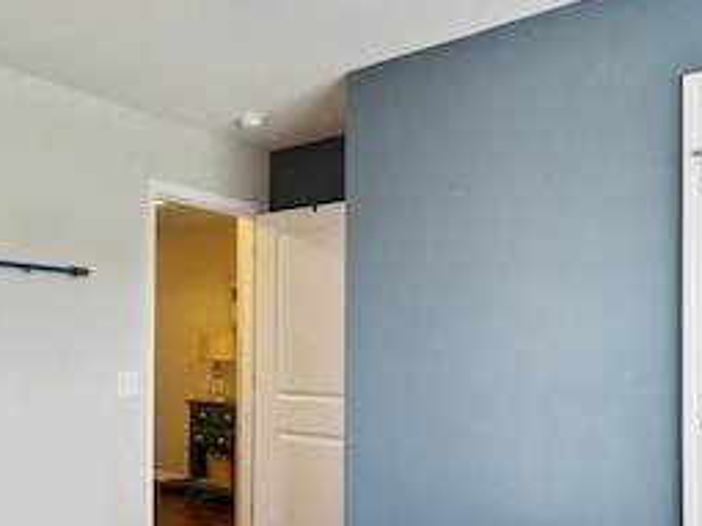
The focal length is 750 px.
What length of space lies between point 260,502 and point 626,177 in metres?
2.50

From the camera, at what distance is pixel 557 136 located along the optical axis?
2773mm

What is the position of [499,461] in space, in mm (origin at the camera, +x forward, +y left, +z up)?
(2743, -501, -711)

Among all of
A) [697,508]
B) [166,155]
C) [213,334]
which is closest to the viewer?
[697,508]

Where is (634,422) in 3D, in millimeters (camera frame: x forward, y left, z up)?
(2544, -863, -518)

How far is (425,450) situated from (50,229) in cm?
180

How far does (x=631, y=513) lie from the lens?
8.23 feet

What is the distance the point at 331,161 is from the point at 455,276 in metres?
1.47

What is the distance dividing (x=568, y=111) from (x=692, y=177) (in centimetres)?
46

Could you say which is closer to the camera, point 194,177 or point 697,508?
point 697,508

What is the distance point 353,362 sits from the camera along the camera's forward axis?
3.14 metres

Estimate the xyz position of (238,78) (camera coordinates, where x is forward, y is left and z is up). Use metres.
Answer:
(3.20, 0.49, 0.76)

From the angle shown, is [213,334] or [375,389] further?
[213,334]

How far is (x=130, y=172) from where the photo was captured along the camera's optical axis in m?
3.50

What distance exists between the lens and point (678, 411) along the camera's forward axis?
247 centimetres

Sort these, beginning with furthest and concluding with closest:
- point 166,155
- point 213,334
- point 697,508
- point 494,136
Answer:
point 213,334
point 166,155
point 494,136
point 697,508

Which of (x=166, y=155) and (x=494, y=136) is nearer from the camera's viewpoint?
(x=494, y=136)

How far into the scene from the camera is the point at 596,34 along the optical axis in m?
2.74

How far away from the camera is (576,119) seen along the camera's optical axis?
2.75m

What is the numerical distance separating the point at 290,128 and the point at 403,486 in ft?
6.28

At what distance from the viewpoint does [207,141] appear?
3935 mm

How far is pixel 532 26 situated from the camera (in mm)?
2846

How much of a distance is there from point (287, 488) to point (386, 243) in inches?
63.3
